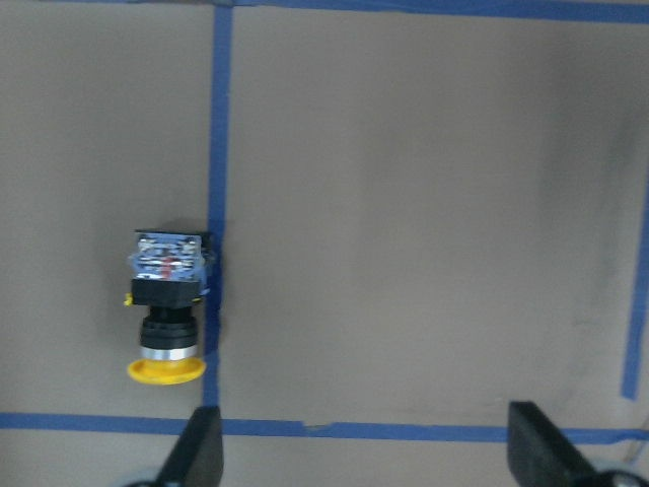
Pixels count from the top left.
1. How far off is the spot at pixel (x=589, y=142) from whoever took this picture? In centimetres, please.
It's 27.4 centimetres away.
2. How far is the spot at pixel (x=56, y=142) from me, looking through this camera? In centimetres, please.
That's 27.2 centimetres.
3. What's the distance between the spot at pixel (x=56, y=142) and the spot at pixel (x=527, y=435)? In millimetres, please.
Roughly 279 millimetres in a straight line.
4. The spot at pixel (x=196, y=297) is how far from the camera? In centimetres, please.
Close to 26.2 centimetres.
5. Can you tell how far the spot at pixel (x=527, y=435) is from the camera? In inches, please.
5.1 inches from the camera.
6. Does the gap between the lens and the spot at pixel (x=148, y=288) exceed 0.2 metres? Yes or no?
Yes
